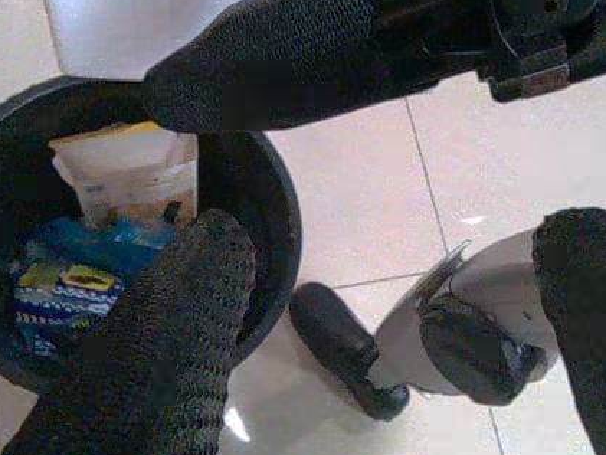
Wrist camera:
Question: Has pixel (516, 5) got more than 0.04 metres of space between it and the camera? Yes or no?
Answer: yes

Question: Camera-to-pixel (7, 343) range? Roughly is fine.
Answer: 0.44 metres

Question: Distance, pixel (301, 69) to pixel (144, 137)? Roughly is fine.
Answer: 0.41 metres

Question: camera to the white packet located at (130, 177) distance pls
Roughly is fine.
Answer: 0.52 metres

Question: Can you tell how far pixel (301, 69) is from the camera? Roughly is fine.
Answer: 0.11 metres

Question: Estimate the distance from the camera to pixel (45, 87). Roughly is fine.
Answer: 0.44 metres

Question: Camera-to-pixel (144, 137) range? Roughly is fine.
Answer: 0.50 metres

Question: does pixel (307, 320) sit closer to the lens than pixel (89, 190) does
Yes or no?
Answer: no

